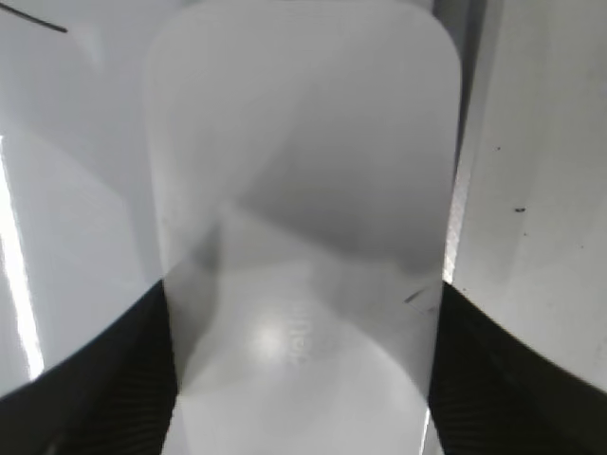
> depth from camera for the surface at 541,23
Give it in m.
Roughly 0.131 m from the viewpoint.
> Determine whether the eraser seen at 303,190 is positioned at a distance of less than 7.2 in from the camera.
yep
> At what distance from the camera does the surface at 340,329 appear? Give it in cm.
I'd estimate 10.6 cm.
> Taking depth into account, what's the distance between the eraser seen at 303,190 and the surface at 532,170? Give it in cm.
approx 9.0 cm
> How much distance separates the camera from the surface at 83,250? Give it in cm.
Depth: 15.0 cm.
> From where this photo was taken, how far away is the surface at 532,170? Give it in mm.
148 mm, roughly.
